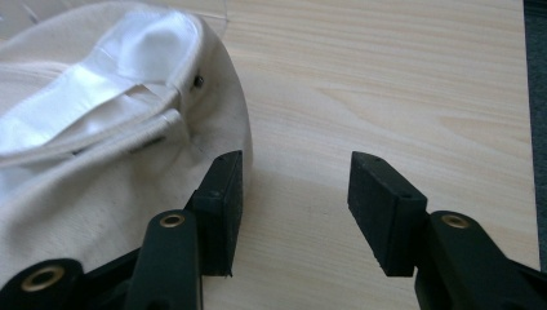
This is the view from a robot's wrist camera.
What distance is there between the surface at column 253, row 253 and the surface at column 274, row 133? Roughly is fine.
Roughly 8 cm
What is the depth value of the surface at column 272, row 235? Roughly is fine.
Roughly 17 cm
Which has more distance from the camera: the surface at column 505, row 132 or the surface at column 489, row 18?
The surface at column 489, row 18
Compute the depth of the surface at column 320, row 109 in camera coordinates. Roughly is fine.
Roughly 20 cm
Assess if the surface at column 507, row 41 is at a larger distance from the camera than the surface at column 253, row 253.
Yes
